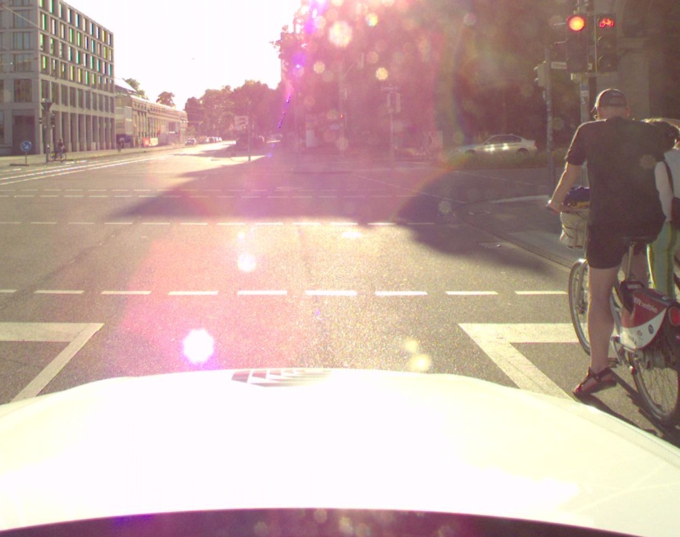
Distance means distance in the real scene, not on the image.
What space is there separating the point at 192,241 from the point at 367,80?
36092 mm

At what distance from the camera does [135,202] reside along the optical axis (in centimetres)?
1451

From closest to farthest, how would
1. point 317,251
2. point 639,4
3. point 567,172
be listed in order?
point 567,172 < point 317,251 < point 639,4

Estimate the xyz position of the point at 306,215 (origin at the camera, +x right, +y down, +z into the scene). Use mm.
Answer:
(-734, -1048, 12418)

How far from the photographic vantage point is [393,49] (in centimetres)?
4134

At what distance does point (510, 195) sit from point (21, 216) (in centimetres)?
1179

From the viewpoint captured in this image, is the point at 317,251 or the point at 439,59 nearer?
the point at 317,251

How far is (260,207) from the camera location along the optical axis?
45.4ft

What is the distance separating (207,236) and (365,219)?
344 cm

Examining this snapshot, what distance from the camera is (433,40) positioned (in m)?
44.7

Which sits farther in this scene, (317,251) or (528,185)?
(528,185)

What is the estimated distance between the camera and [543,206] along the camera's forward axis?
448cm

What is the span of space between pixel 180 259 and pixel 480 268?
375 cm

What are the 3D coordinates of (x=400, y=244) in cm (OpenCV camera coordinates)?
(82, -37, 928)

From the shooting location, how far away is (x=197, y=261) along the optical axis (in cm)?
792

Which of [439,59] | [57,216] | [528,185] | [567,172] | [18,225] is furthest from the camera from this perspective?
[439,59]

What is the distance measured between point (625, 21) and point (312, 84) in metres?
34.5

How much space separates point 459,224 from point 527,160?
14850 mm

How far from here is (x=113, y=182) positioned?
20701mm

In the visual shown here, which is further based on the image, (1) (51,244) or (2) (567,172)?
(1) (51,244)

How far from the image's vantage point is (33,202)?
47.4 ft

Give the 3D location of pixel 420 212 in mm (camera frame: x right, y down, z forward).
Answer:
(1599, -1166, 13102)

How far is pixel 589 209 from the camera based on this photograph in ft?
12.7
